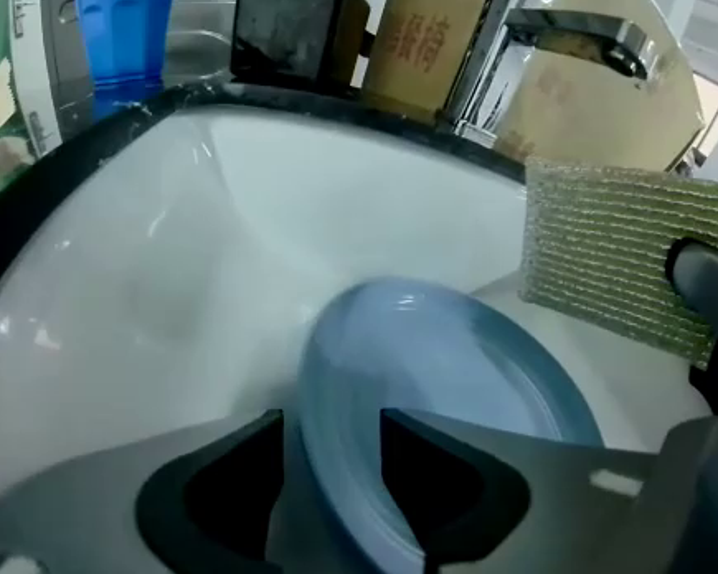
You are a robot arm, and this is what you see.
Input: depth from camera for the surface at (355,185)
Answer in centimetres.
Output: 16.9 centimetres
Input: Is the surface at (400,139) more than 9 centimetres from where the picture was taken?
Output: Yes
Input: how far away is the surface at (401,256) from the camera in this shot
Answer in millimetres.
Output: 218 millimetres
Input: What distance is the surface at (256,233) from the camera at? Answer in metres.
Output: 0.169 metres
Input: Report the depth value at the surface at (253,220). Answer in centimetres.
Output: 16.4 centimetres
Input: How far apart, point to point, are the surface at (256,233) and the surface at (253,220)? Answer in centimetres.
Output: 1.0 centimetres
